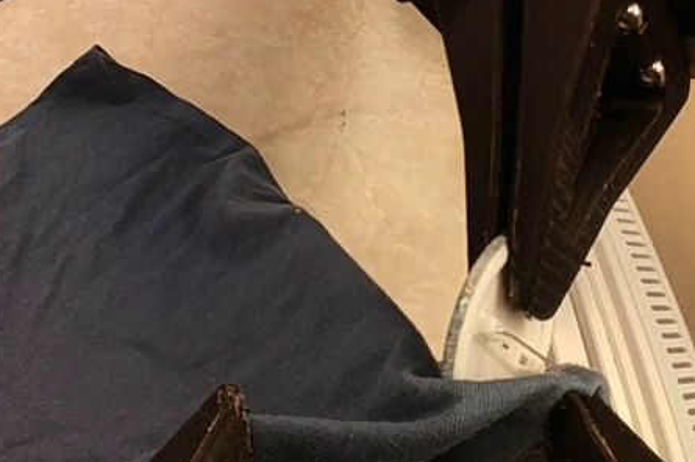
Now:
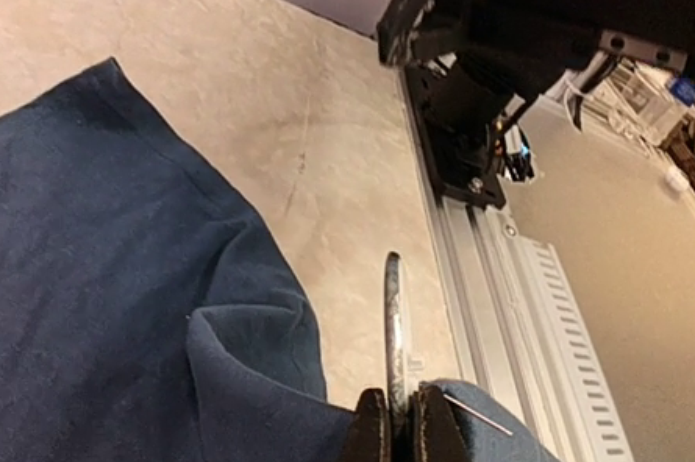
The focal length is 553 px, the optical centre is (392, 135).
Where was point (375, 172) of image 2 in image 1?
[420, 117]
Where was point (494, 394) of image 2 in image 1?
[552, 329]
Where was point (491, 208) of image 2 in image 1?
hidden
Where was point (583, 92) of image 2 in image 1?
hidden
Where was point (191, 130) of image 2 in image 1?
[227, 109]
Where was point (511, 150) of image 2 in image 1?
hidden
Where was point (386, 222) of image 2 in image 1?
[433, 166]
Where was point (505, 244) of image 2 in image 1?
hidden
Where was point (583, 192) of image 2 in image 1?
hidden
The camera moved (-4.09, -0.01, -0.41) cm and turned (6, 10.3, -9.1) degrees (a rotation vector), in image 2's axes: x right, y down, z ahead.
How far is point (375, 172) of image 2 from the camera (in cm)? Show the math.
Same point in image 1: (420, 117)
Lens distortion: small
With the camera's turn undone = (420, 117) rotated by (-6, -10.3, 9.1) degrees = (318, 172)
Shift in x = 318 − 375 = -57 px
Pixels from centre = 318 − 392 = -74 px
Depth = (focal length × move right − pixels from centre × move ahead) / shift = (553 × (-4.09) − (-74) × (-0.41)) / (-57) = (-2261.77 − 30.34) / (-57) = -2292.11 / (-57) = 40.2 cm
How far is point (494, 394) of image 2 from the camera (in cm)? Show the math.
Same point in image 1: (552, 329)
Lens distortion: too large to triangulate
Depth ≈ 29.1 cm
